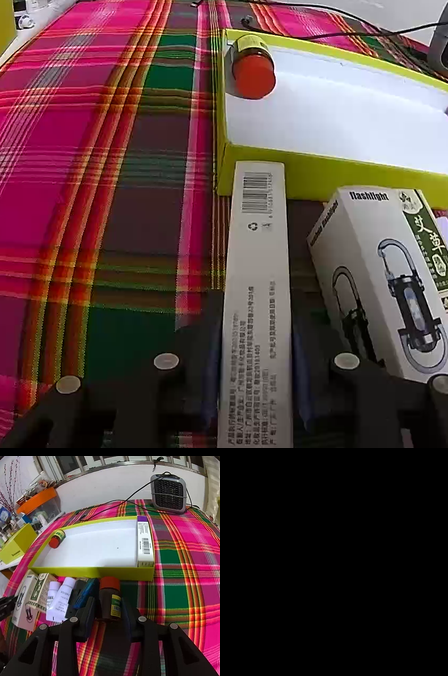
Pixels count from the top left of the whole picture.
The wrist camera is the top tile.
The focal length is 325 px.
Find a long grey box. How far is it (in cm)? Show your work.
Location: (257, 319)
Opposite edges: (222, 324), (291, 326)
Apparent size = √((291 - 222)² + (326 - 324)²) = 69 px
Real size ≈ 2.2 cm
Distance = focal length × real size / apparent size = 325 × 2.2 / 69 = 10.4 cm
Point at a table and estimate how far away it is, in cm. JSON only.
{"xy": [48, 213], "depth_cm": 14.0}
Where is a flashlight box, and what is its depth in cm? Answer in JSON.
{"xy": [387, 276], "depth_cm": 10.5}
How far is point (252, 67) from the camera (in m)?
0.208
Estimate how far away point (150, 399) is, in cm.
6.4
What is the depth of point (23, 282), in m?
0.116
